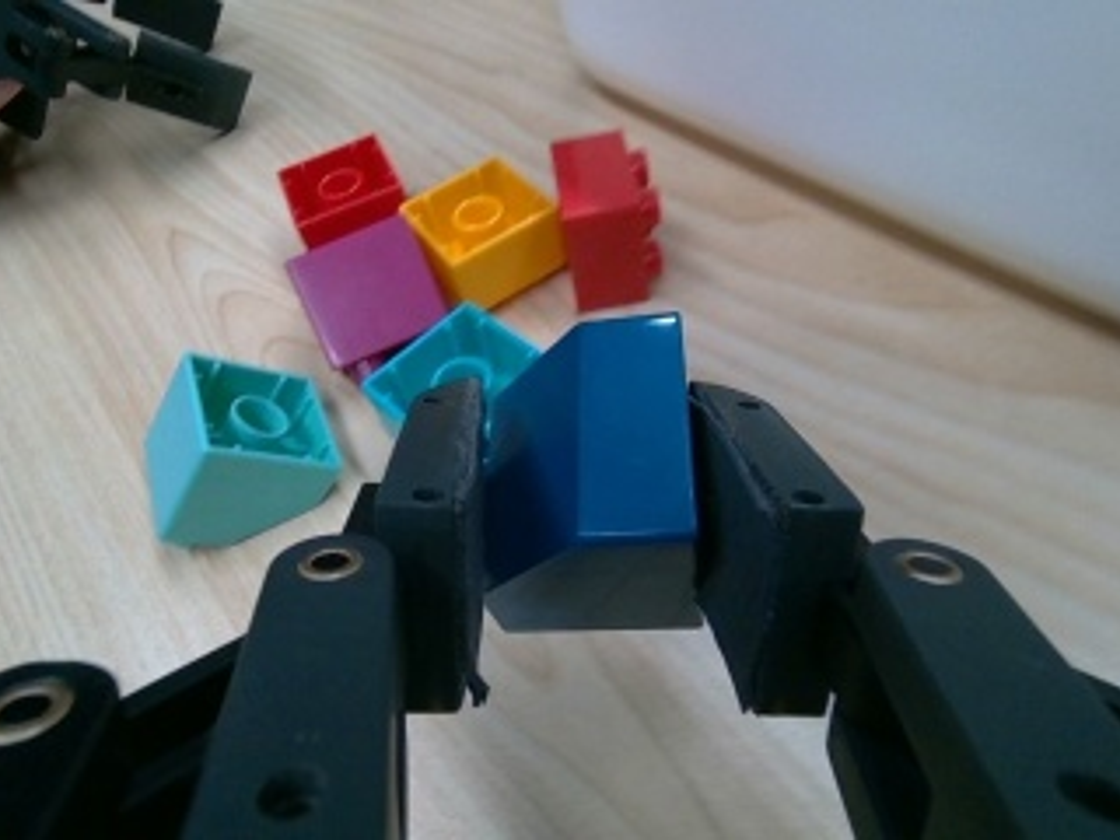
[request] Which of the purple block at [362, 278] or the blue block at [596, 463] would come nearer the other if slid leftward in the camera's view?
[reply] The blue block
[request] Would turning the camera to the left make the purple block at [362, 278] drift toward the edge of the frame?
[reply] No
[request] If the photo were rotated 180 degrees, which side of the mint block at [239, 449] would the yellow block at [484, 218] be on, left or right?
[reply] Left
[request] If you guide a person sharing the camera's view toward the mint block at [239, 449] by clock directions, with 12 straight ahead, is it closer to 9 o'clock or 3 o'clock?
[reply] 9 o'clock
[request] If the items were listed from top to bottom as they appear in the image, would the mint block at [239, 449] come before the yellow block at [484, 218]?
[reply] No
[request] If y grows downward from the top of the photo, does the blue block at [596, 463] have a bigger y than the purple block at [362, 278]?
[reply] Yes
